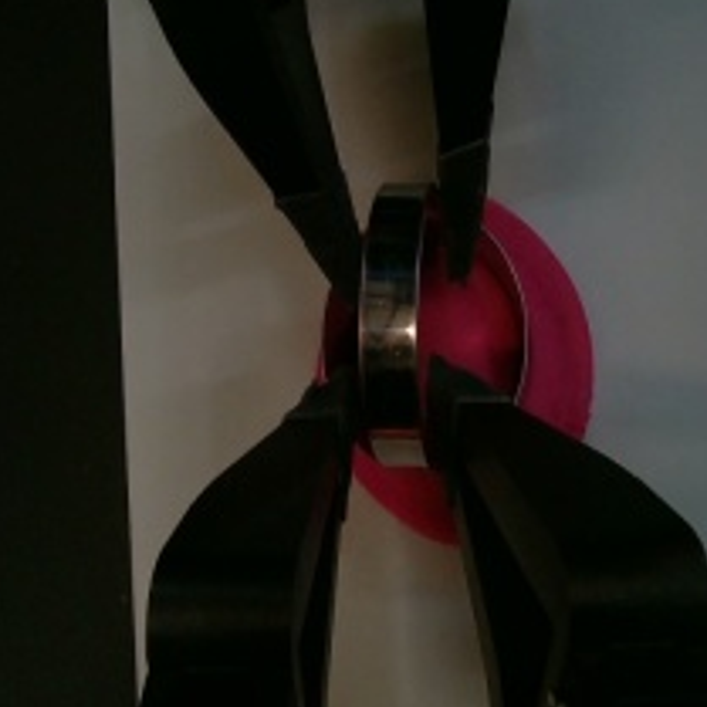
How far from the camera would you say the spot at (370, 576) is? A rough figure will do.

16 cm

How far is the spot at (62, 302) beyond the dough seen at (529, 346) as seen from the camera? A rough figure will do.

5 cm

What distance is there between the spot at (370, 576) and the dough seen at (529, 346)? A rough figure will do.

7 cm

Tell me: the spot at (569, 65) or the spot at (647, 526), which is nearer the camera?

the spot at (647, 526)

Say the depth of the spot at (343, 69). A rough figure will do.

17 cm

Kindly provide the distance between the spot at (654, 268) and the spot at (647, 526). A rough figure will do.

9 cm

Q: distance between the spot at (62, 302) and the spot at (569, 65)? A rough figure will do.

18 cm

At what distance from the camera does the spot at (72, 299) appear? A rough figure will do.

19 cm

